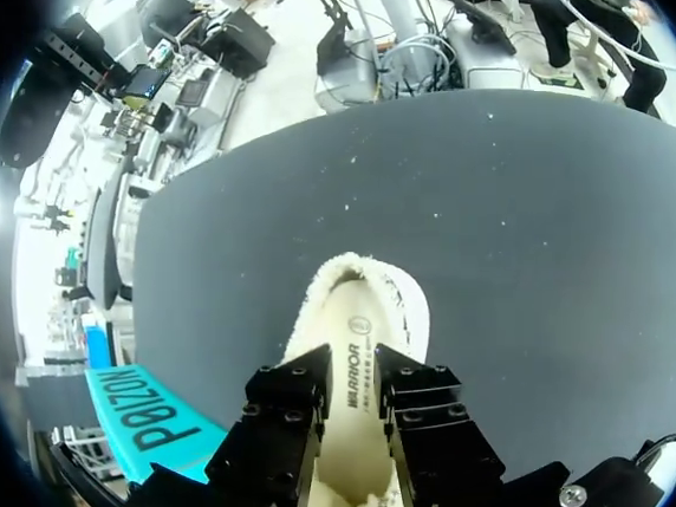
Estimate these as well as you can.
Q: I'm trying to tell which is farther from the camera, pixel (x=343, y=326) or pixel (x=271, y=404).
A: pixel (x=343, y=326)
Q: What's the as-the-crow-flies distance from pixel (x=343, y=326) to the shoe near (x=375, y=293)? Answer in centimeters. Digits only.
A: 3.6
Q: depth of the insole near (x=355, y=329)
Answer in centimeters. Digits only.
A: 15.5
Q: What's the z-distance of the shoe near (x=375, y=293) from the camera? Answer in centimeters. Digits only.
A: 13.7
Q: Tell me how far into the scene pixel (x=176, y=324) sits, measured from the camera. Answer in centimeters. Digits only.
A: 31.2
